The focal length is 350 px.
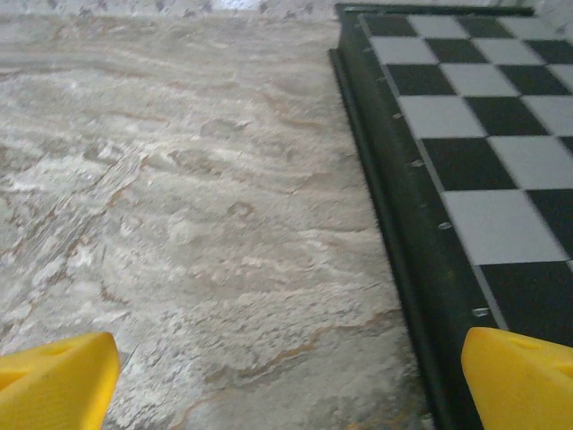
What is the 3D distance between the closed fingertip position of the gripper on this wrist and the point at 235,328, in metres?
0.07

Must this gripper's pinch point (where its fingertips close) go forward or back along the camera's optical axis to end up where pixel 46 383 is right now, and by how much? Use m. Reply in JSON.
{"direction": "back", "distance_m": 0.025}

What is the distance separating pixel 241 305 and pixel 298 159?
108mm

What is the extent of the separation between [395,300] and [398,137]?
0.09m

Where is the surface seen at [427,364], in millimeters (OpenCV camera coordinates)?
(59, 63, 147)

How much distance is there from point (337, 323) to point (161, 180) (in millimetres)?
136

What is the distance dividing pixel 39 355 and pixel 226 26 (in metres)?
0.36

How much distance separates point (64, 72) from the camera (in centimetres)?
29.0

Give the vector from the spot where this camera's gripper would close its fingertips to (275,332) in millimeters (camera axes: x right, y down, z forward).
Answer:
(-7, 19, 67)

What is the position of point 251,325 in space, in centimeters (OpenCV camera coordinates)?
(-1.7, 5.1, 16.2)

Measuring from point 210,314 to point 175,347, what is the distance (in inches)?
0.81

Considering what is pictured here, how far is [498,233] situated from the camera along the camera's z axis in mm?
152

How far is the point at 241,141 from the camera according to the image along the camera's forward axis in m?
0.24

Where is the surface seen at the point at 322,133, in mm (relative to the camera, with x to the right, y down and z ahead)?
(25, -60, 254)

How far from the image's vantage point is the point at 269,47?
13.05 inches

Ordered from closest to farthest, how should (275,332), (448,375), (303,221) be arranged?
(448,375), (275,332), (303,221)

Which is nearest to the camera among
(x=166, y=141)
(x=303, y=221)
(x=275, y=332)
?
(x=275, y=332)

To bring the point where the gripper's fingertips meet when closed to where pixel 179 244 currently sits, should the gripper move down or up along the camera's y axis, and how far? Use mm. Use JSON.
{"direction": "up", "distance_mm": 20}

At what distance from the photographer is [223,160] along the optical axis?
0.23 m

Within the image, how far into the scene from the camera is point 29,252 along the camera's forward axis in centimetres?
18.2

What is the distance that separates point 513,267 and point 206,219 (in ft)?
0.50

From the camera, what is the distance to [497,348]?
7.9 cm

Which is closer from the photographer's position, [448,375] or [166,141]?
[448,375]

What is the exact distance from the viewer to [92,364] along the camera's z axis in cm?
8.3

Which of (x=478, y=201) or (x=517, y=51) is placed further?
(x=517, y=51)

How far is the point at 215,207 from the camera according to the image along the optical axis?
206 millimetres

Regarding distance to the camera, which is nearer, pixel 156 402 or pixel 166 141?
pixel 156 402
